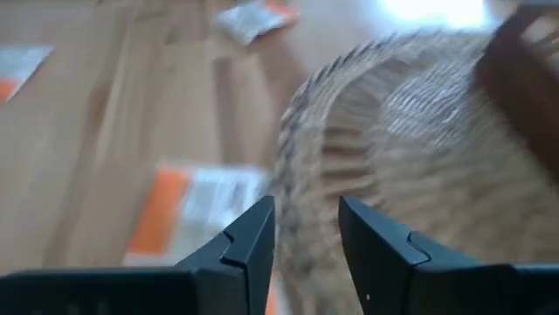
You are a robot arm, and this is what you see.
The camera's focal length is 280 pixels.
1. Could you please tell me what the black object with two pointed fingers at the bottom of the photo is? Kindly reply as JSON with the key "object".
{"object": "gripper"}
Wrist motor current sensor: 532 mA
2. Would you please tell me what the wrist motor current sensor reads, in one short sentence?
The wrist motor current sensor reads 532 mA.
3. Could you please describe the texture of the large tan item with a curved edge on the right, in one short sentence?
It has a woven, straw-like texture.
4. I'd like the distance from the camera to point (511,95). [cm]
about 20.7 centimeters
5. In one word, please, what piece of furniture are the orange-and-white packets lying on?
Table
